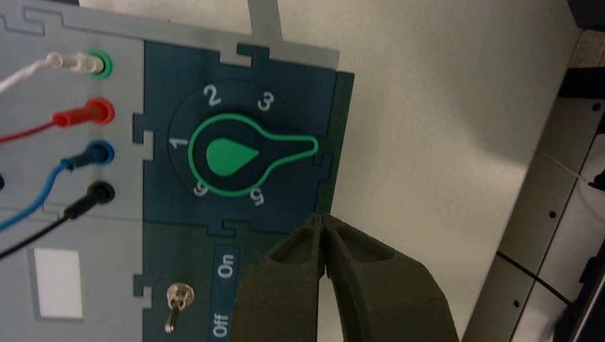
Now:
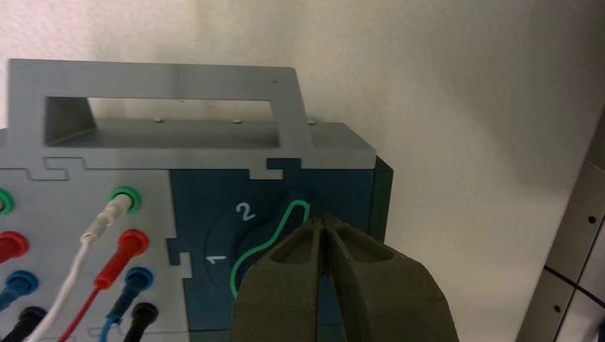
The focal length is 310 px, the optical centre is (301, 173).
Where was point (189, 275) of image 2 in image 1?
[150, 157]
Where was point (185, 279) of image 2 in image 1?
[145, 161]
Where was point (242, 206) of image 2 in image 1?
[209, 89]
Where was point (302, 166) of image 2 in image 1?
[270, 56]
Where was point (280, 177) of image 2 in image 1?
[248, 64]
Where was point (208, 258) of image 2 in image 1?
[171, 140]
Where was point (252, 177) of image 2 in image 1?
[222, 60]
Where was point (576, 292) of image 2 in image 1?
[536, 284]
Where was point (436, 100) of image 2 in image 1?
[409, 55]
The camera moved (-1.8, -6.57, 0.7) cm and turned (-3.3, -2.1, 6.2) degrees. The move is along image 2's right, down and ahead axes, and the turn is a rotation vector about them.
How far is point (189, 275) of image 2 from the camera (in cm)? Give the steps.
In image 1: (150, 157)
Lens distortion: small
Corrected for the turn = (150, 157) rotated by (3.3, 2.1, -6.2) degrees = (162, 155)
Parallax in y = 155 − 275 = -120 px
Pixels from centre = 155 − 173 = -18 px
Depth = (focal length × move down − pixels from centre × move ahead) ÷ parallax = (310 × (-6.57) − (-18) × 0.7) ÷ (-120) = (-2036.7 − (-12.6)) ÷ (-120) = -2024.1 ÷ (-120) = 16.9 cm
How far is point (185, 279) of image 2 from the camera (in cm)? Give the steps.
In image 1: (145, 161)
Lens distortion: small
Corrected for the turn = (145, 161) rotated by (3.3, 2.1, -6.2) degrees = (157, 160)
Parallax in y = 160 − 279 = -119 px
Pixels from centre = 160 − 173 = -13 px
Depth = (focal length × move down − pixels from centre × move ahead) ÷ parallax = (310 × (-6.57) − (-13) × 0.7) ÷ (-119) = (-2036.7 − (-9.1)) ÷ (-119) = -2027.6 ÷ (-119) = 17.0 cm
